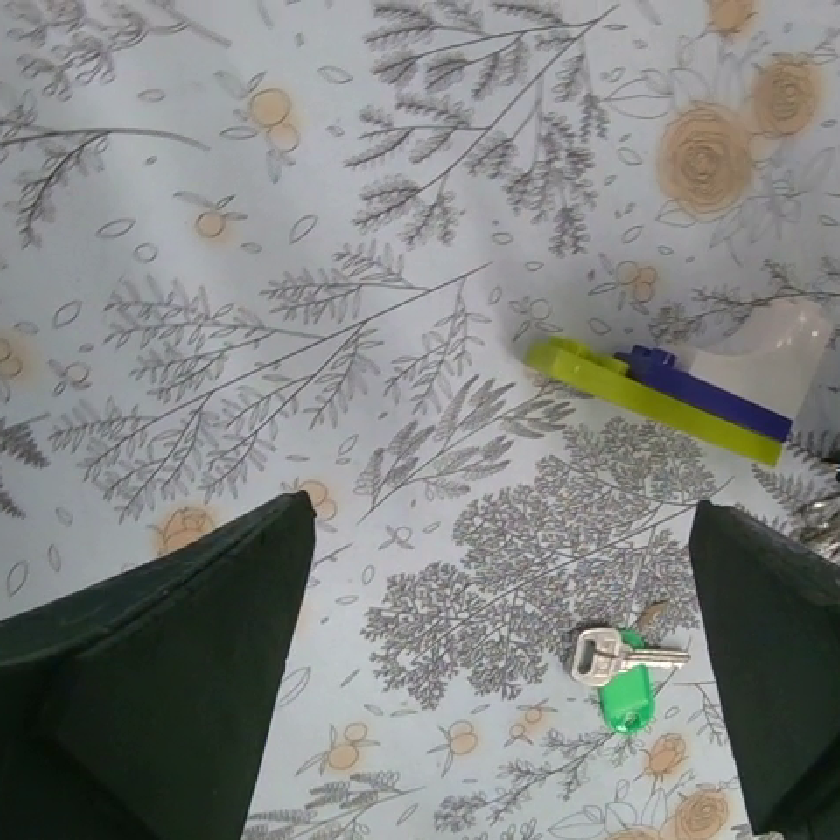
For the next grasp on the silver key near (606, 655), shift left or shift right?
Right.
Depth estimate for the silver key near (606, 655), please. (Unit: cm)
30.7 centimetres.
